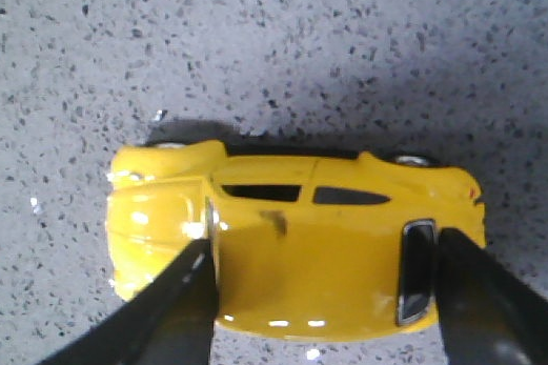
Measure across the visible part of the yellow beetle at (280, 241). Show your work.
Real size ≈ 8.1 cm
Opposite edges: (107, 228), (431, 253)
Size in pixels = √((431 - 107)² + (253 - 228)²) = 325 px
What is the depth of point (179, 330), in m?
0.086
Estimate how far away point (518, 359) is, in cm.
7.1
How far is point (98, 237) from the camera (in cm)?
16.4
